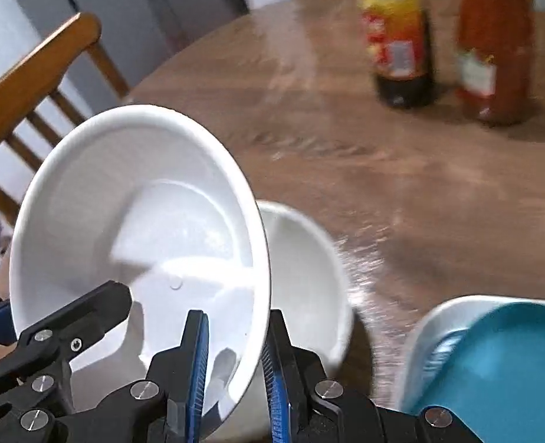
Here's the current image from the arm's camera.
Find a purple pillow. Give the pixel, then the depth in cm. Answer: I don't see any purple pillow in this image.
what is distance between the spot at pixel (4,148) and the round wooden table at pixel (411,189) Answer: 174.3 cm
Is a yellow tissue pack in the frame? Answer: Nope.
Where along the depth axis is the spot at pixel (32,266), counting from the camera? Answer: Its depth is about 13.7 cm.
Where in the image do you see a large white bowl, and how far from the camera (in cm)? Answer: (140,230), 16.2 cm
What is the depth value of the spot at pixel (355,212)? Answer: The depth is 26.4 cm.
